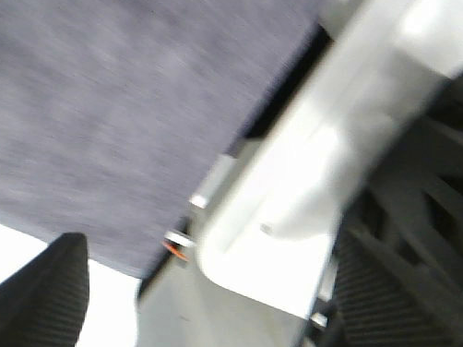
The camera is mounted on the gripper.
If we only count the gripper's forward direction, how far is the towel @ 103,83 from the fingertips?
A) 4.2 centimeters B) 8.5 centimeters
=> B
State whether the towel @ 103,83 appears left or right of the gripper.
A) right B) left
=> B
